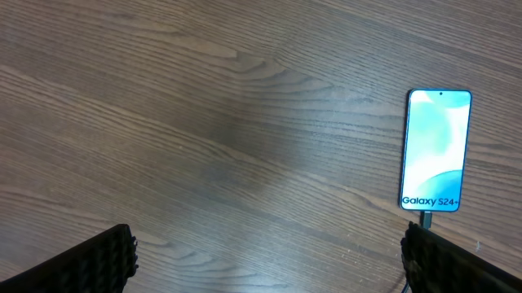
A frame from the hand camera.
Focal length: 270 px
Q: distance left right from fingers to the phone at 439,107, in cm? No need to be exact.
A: 22 to the right
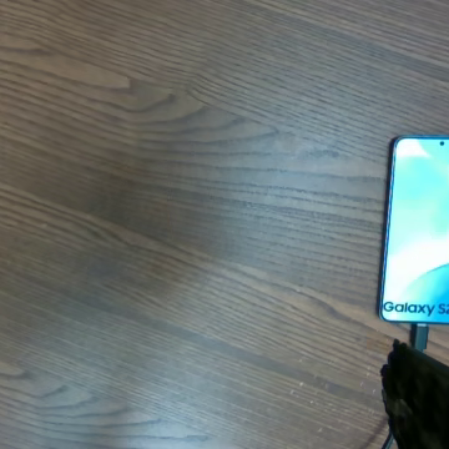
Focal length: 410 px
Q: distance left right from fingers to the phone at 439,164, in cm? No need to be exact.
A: 22 to the right
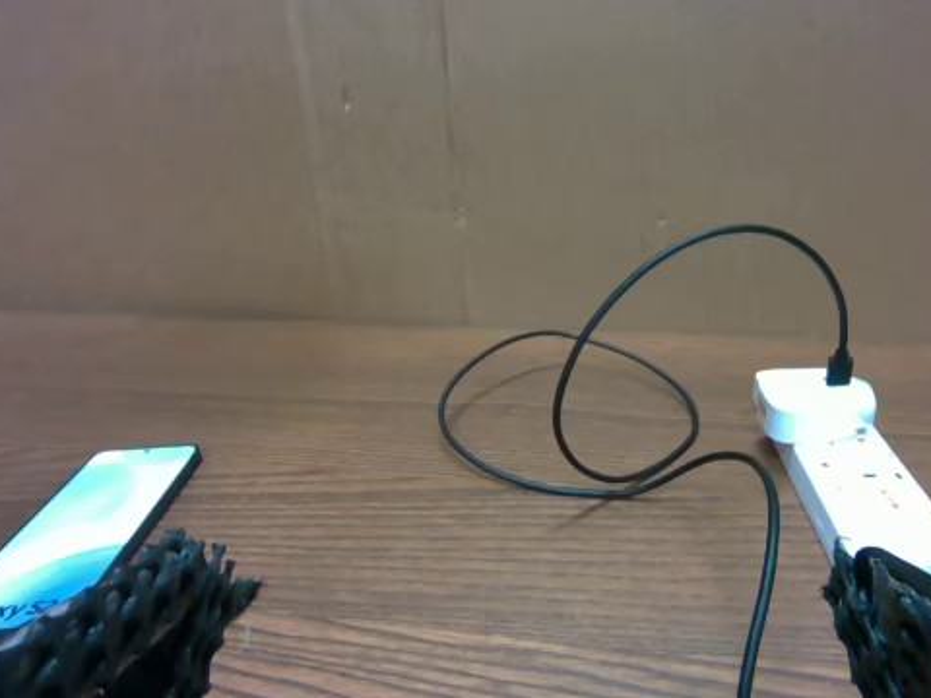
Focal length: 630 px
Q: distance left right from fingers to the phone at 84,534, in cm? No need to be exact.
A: 27 to the left
